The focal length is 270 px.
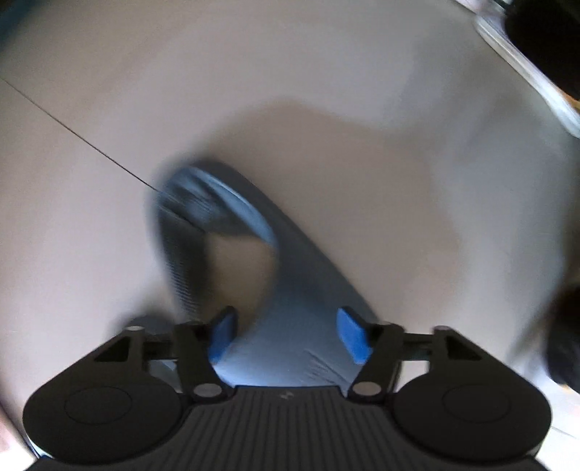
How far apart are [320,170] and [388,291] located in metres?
0.105

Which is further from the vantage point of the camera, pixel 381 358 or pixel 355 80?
pixel 355 80

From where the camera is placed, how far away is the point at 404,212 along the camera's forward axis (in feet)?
0.639

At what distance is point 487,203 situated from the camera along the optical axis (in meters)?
0.193

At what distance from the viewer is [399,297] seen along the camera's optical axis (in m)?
0.191

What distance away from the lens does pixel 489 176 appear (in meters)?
0.195

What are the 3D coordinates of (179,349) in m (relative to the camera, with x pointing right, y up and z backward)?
(-0.036, -0.033, -0.079)

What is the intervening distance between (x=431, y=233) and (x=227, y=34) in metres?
0.286

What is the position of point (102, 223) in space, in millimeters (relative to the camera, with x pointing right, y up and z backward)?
(-174, 24, -208)

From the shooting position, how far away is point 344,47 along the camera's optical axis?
0.213 meters

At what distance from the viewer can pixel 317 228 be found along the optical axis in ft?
0.645

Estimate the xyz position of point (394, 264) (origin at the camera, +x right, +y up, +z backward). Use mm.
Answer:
(79, -12, -192)

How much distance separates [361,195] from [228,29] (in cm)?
23.7

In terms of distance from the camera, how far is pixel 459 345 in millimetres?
76

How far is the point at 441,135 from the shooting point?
0.654 ft

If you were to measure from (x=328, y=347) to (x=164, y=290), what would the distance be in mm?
134

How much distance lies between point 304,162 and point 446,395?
18.5cm

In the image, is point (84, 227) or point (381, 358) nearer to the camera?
point (381, 358)

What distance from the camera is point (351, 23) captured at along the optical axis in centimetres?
21.8

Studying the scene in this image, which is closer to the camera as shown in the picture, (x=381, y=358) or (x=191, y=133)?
(x=381, y=358)

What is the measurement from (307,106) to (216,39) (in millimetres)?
142
